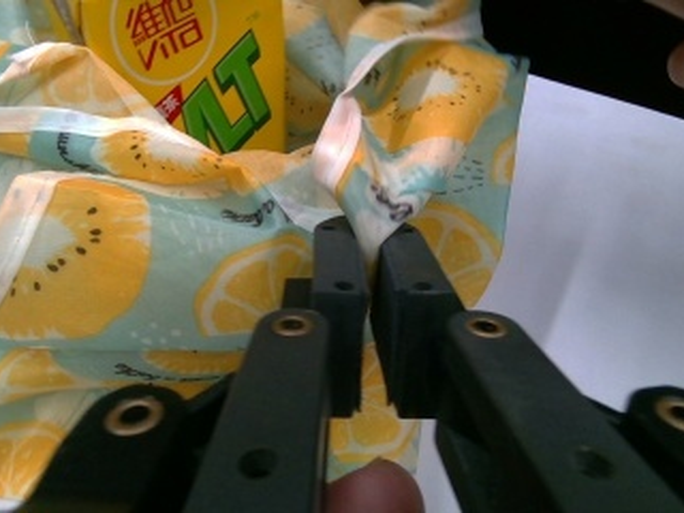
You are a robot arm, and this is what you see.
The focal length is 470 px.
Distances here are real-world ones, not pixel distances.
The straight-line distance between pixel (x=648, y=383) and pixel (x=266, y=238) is 15 cm.
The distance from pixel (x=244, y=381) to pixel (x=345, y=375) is 3 cm.
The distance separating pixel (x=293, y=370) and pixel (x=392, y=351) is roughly 3 cm.
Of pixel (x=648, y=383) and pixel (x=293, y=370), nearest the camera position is pixel (x=293, y=370).
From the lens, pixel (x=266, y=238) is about 11 cm away.
